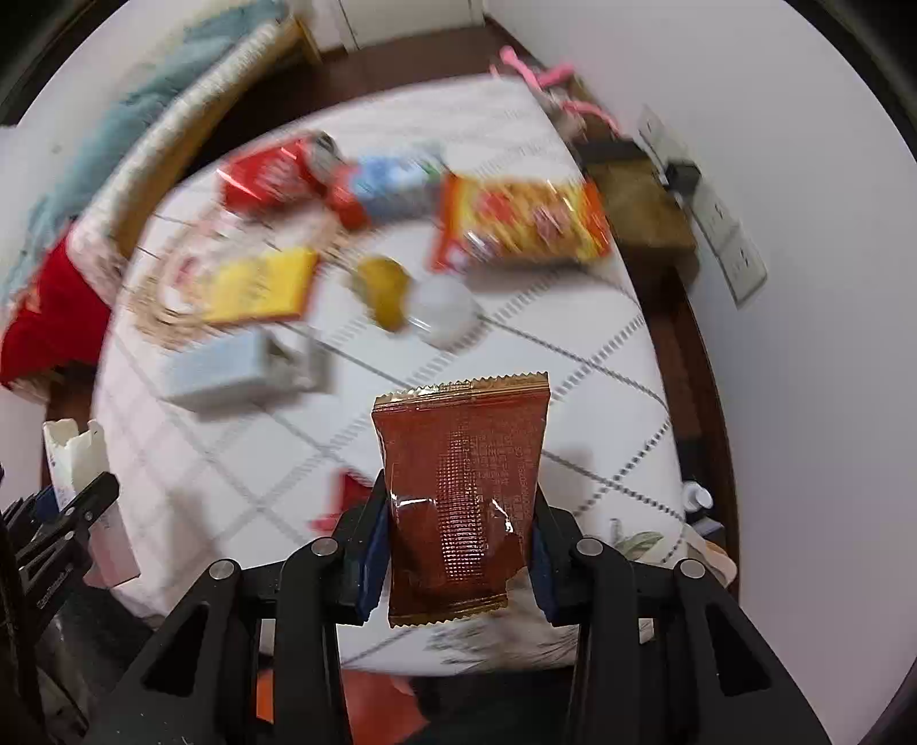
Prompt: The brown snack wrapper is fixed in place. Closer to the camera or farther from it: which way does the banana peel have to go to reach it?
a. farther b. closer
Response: b

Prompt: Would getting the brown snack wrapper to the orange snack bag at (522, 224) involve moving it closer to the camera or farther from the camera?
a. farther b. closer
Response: a

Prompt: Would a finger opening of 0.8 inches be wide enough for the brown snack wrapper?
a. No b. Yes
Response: a

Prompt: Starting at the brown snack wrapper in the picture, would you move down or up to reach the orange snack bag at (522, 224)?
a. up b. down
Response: a

